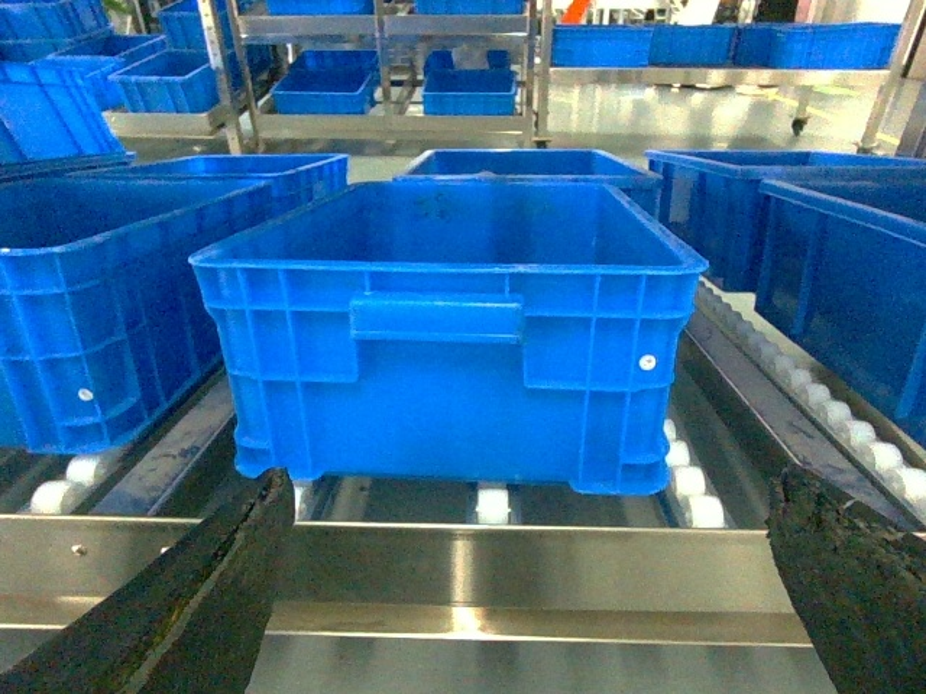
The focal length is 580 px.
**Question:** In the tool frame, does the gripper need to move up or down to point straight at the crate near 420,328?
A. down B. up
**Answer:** A

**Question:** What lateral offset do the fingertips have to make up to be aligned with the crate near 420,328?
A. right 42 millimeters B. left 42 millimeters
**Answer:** B

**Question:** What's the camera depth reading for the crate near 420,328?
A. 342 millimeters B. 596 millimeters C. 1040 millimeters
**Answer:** A

